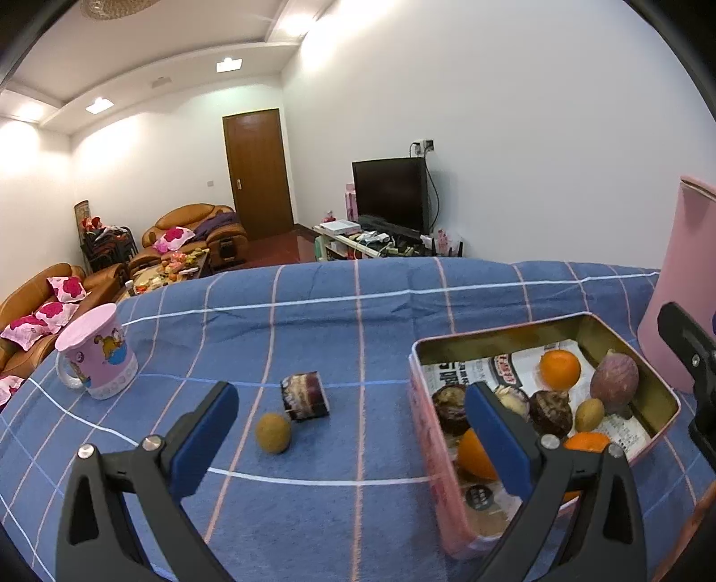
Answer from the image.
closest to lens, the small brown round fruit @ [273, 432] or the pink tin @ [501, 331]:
the small brown round fruit
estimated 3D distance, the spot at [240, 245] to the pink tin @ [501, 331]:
3.22 m
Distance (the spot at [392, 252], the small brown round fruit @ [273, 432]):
1.40 m
